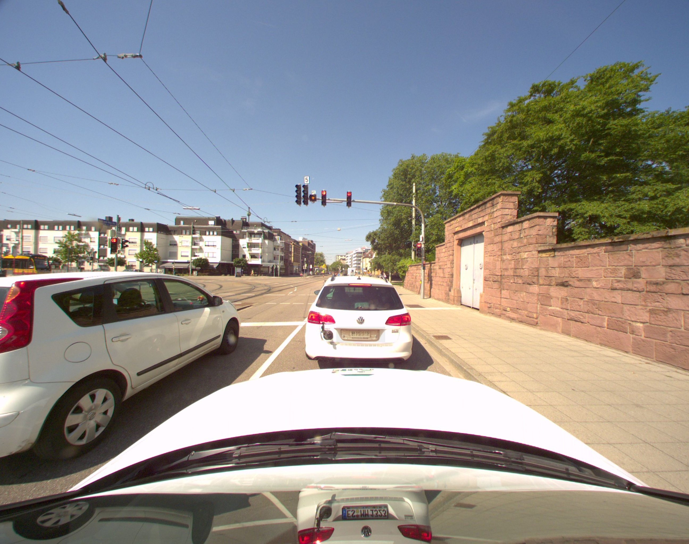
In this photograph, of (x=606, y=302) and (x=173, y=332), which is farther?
(x=606, y=302)

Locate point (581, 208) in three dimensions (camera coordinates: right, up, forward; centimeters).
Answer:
(968, 257, 1075)

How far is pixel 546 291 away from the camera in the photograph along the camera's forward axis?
6126 mm

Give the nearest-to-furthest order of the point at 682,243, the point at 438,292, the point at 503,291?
the point at 682,243
the point at 503,291
the point at 438,292

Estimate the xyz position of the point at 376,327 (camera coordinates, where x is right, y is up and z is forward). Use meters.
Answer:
(0.39, -0.81, 3.72)

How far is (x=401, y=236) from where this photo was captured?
1091 inches

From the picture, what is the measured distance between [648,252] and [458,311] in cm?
572

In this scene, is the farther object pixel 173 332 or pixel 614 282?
pixel 614 282

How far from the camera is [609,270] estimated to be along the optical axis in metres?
4.64

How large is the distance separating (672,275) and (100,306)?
7.09m

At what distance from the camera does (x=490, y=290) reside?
847 centimetres

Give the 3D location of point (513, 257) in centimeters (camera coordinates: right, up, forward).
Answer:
(467, 37, 733)

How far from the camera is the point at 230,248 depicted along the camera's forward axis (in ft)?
231

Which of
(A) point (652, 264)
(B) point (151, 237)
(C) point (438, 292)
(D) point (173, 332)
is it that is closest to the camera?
(D) point (173, 332)

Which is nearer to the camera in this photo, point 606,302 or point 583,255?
point 606,302

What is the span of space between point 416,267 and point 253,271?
56.2 metres

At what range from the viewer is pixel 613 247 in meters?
4.58

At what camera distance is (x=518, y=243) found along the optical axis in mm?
7114

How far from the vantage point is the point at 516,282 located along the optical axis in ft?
23.7

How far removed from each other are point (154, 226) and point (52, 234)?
2469 centimetres

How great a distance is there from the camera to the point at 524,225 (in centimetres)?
688

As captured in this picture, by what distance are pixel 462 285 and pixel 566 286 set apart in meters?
5.71

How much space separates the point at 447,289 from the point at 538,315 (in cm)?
586
